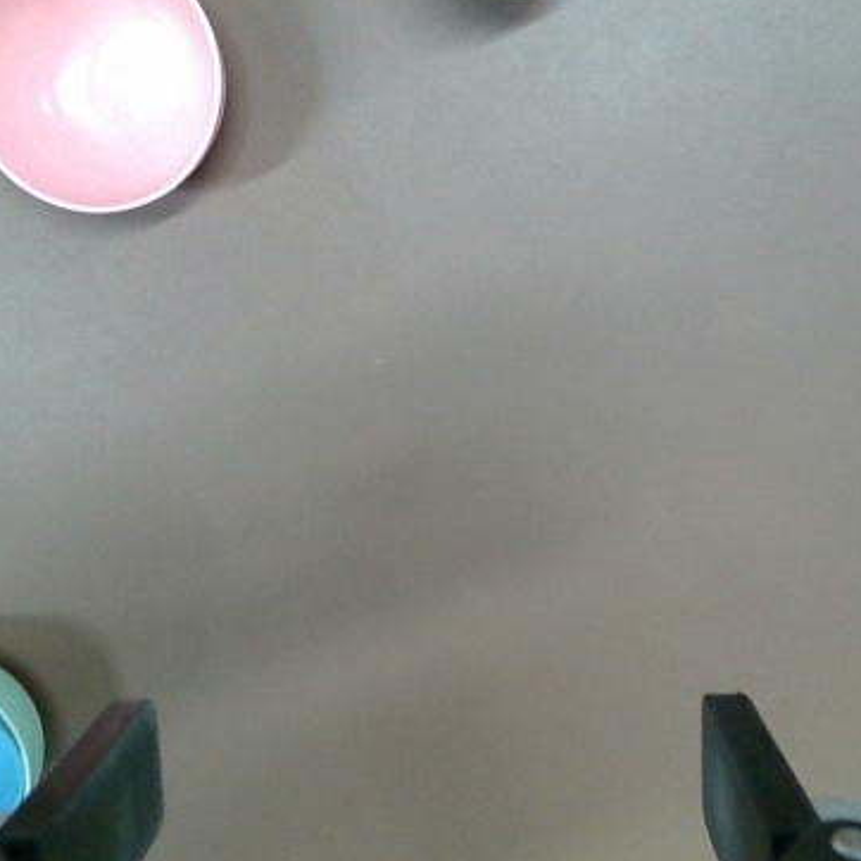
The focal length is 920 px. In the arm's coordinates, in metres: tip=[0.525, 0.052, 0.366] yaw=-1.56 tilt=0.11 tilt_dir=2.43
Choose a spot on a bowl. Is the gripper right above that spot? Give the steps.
Bowl: at (91, 77)
Where the gripper would land: (518, 347)
Gap right in the picture ≈ -0.229 m
Gap up in the picture ≈ 0.150 m
Picture right, in the arm's axes = (cos(yaw), sin(yaw)) = (cos(-1.56), sin(-1.56)) = (0.011, -1.000)
Picture up, in the arm's axes = (-sin(yaw), cos(yaw)) = (1.000, 0.011)
Move = gap right * picture right + gap up * picture up = -0.229 * (0.011, -1.000) + 0.150 * (1.000, 0.011) = (0.147, 0.231) m
Target = tip + move = (0.525, 0.052) + (0.147, 0.231) = (0.672, 0.283) m
Distance to move = sqrt(0.147^2 + 0.231^2) = 0.274 m
Lined up (within 0.02 m)? 0.274 >= 0.02, so no
